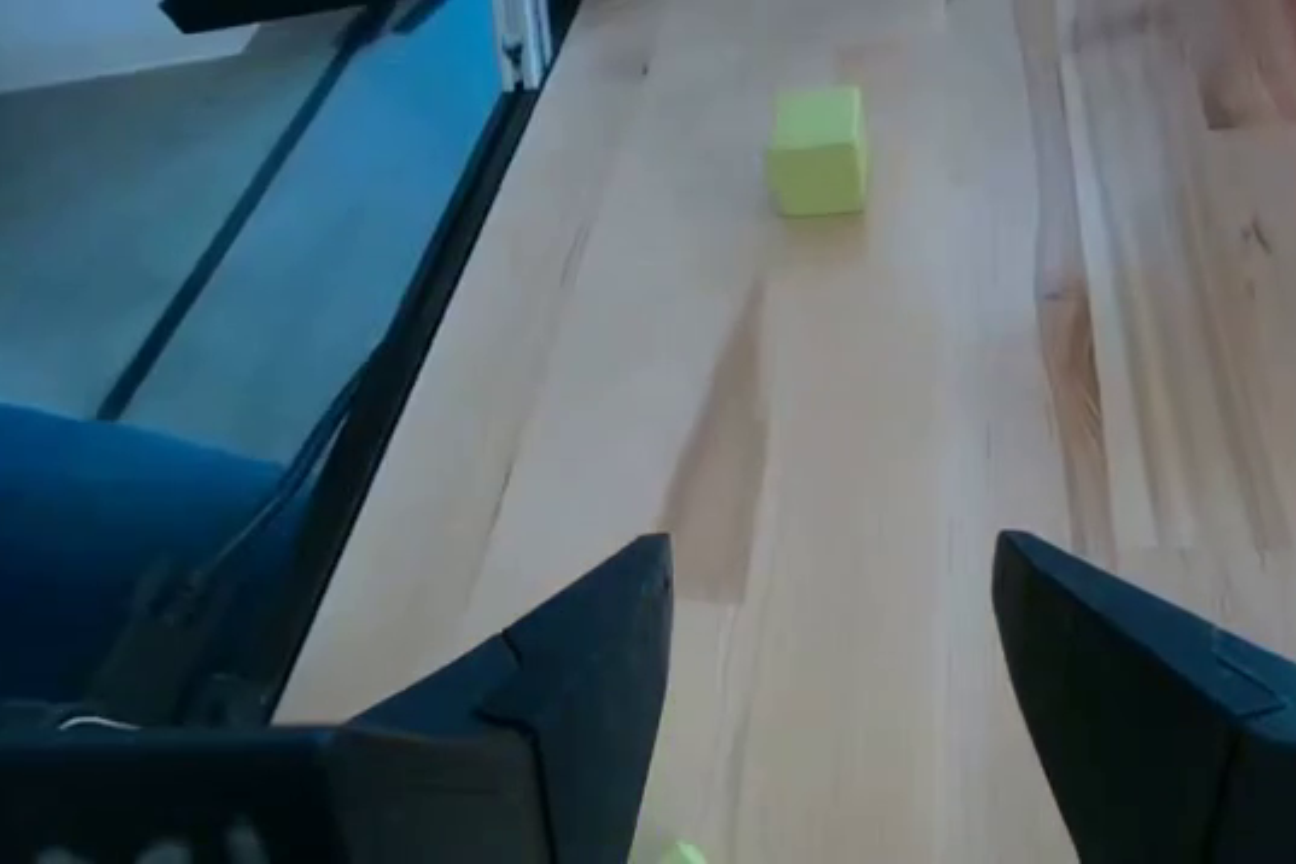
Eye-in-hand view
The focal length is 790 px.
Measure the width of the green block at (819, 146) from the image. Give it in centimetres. Roughly 3.1 cm.
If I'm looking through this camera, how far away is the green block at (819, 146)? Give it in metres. Close to 0.252 m.
